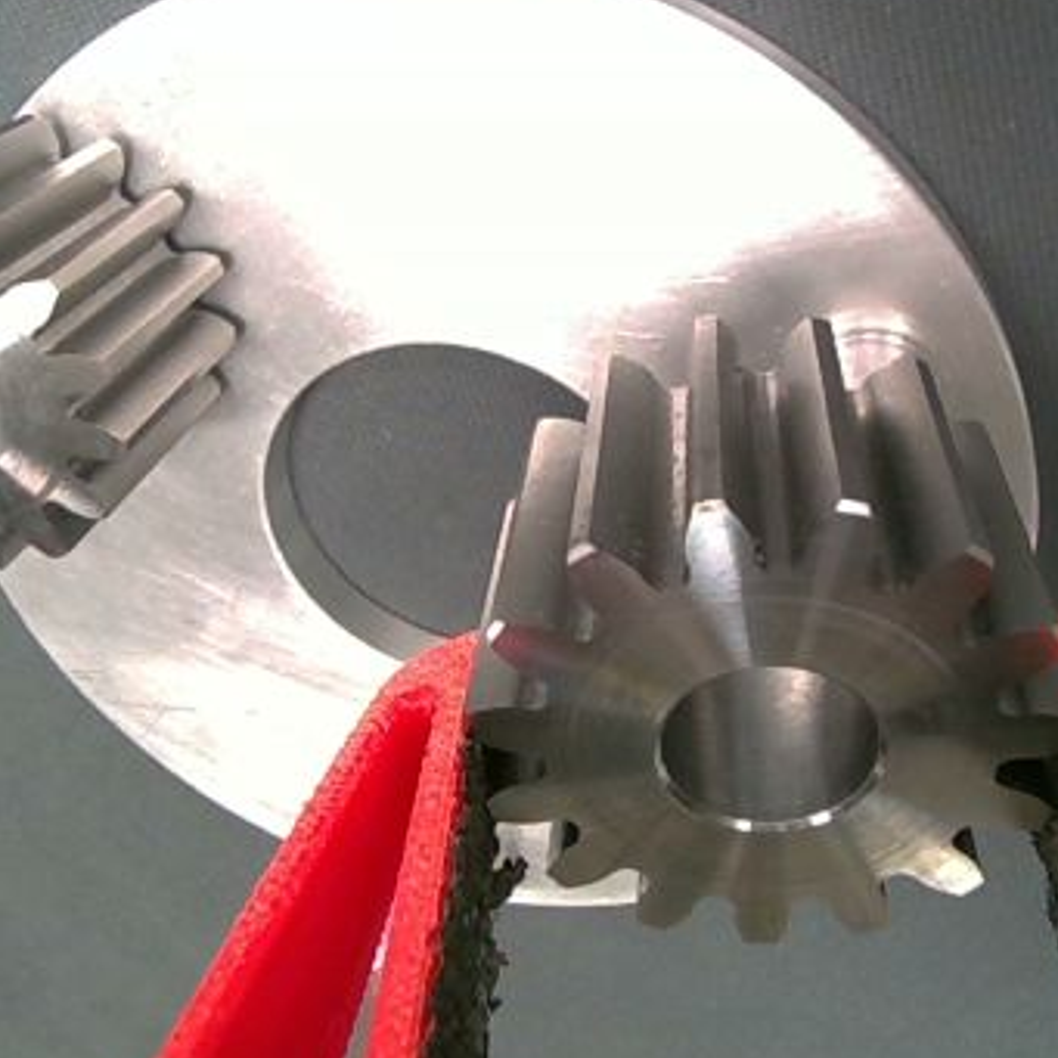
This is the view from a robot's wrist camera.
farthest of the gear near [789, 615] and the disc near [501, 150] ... disc
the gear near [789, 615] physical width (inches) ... 1.5
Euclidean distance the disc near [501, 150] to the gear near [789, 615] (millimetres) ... 68
